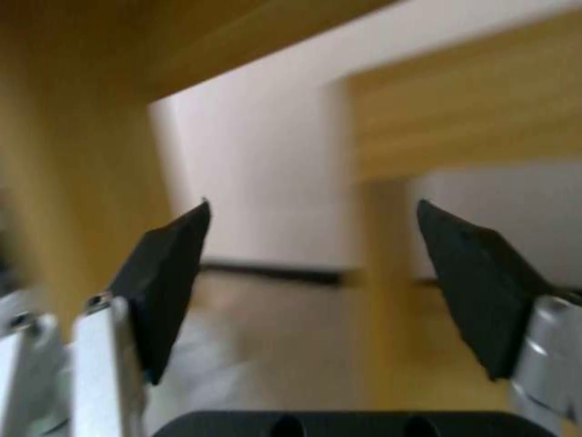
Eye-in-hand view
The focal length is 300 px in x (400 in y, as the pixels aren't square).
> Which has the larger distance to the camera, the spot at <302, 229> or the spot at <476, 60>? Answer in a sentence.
The spot at <302, 229>, it's more distant.
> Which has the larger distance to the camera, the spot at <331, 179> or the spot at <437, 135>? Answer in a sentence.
The spot at <331, 179>, it's more distant.
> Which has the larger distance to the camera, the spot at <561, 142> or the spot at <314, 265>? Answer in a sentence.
The spot at <314, 265>, it's more distant.
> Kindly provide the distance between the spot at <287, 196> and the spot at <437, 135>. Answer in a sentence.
My estimate is 23.5 in.
